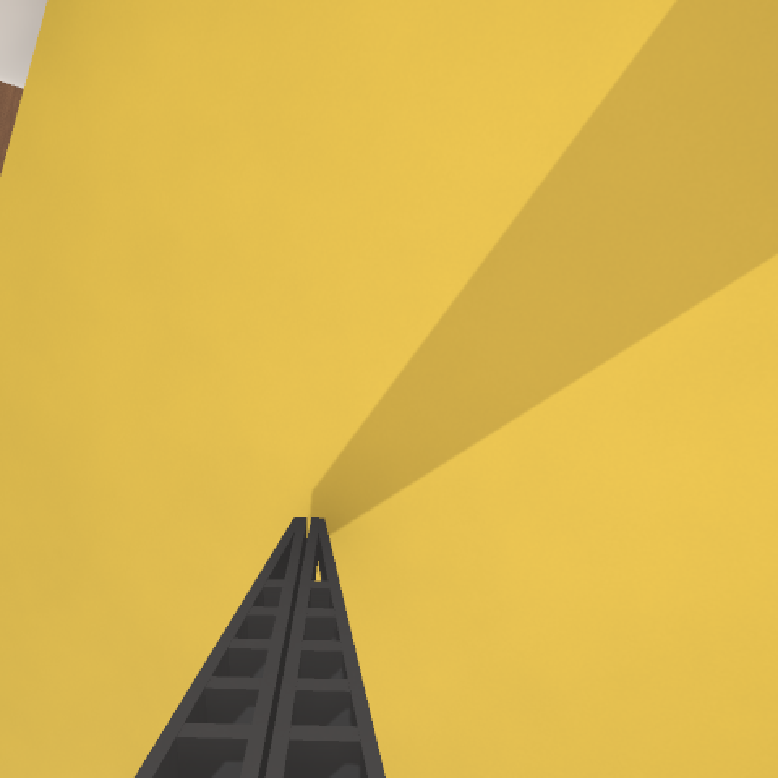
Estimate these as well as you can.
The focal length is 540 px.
move needed by the fingertips to reach the surface at (170,417), gripper frame
Use meters. Round it. Number only. Positive means right and down and forward.
(-0.04, -0.02, +0.02)

gripper pushed 0.11 meters where it points... still short of the surface at (0,616)? Yes or no?
No.

left or right of the jaws: the surface at (5,302)
left

Robot, how far up or down in your own frame do you need to shift to line up with the surface at (5,302)? Use meters. Round it. Number only. Use signs: + is down.
-0.05

How big is the sideways gap from the hand to the surface at (0,616), and which way? Use meters. Round it. Number only. Positive means right.
-0.12

How much up-down offset separates the surface at (0,616) from the TCP's approach line in the tool frame? Use meters. Round it. Number only. Use signs: + is down.
+0.07

How far ahead, along the approach direction, is the surface at (5,302) from the gripper fingers? Use meters. Round it. Number only.
0.05

